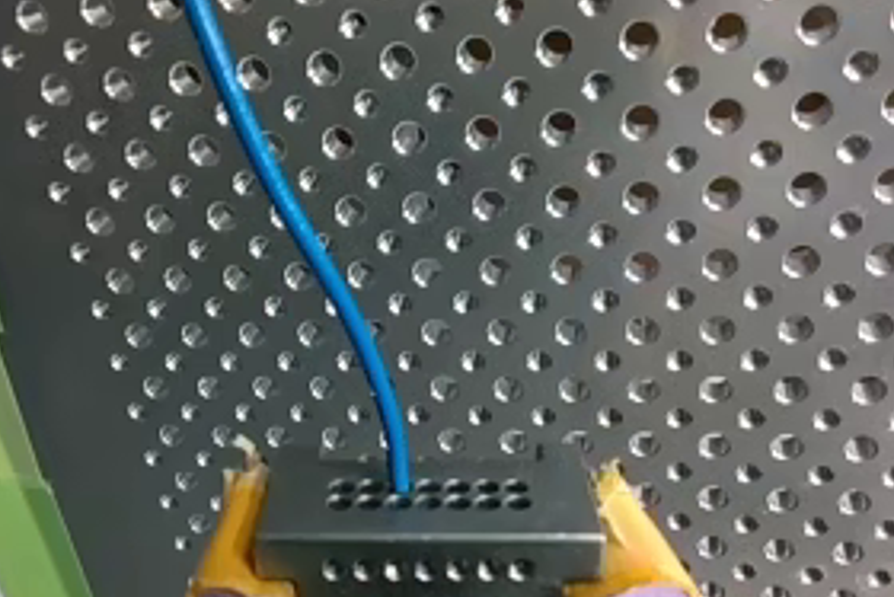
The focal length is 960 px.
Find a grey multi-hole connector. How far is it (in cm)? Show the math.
Position in the image: (480, 541)
Edge pixels: (260, 528), (601, 528)
Size in pixels = 601 - 260 = 341 px
Actual size ≈ 4.0 cm
Depth = focal length * actual size / size in pixels = 960 * 4.0 / 341 = 11.3 cm
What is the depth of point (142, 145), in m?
0.279
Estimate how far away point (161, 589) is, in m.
0.382
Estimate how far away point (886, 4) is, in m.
0.218
